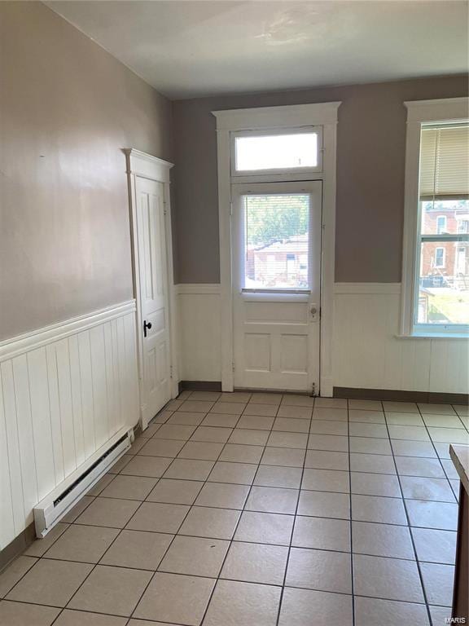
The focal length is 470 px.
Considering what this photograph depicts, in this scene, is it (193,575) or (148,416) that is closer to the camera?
(193,575)

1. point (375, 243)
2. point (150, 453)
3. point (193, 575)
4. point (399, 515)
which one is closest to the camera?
point (193, 575)

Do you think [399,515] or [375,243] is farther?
[375,243]

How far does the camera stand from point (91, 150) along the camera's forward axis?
2.99 m

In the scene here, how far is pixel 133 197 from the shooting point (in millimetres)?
3551

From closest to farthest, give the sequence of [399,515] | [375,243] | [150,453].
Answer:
[399,515], [150,453], [375,243]

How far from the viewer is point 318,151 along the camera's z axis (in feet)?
13.8

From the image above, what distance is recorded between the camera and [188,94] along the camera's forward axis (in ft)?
14.0

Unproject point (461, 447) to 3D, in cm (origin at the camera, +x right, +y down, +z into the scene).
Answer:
(75, 45, 157)

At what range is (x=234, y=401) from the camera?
446cm

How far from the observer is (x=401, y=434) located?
3.67m

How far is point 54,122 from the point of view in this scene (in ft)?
8.52

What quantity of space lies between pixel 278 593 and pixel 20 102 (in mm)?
2603

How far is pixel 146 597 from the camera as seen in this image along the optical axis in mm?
2057

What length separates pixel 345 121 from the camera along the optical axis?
4.12 m

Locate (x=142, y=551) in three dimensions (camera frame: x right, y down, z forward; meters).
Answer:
(-0.46, 1.20, 2.36)

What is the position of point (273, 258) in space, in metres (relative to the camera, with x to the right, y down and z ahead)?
(0.36, -0.51, 4.39)

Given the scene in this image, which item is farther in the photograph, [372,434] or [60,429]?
[372,434]

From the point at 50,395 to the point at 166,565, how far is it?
1.07 m

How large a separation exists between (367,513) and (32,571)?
1756mm

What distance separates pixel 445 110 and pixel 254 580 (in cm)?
379

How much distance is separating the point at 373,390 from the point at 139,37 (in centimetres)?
343

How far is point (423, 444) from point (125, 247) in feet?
8.68
